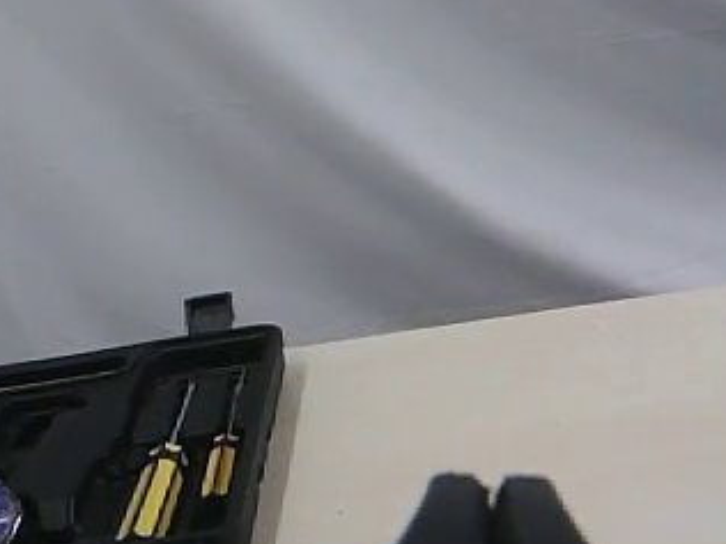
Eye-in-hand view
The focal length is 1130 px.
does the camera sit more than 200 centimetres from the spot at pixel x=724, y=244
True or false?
False.

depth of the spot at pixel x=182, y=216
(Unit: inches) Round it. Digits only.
44

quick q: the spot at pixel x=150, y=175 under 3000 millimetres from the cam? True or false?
True.

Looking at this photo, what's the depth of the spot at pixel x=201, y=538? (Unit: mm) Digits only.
503

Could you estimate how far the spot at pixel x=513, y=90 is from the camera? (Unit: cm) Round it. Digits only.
99

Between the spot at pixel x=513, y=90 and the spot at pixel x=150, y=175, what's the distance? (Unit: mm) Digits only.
353

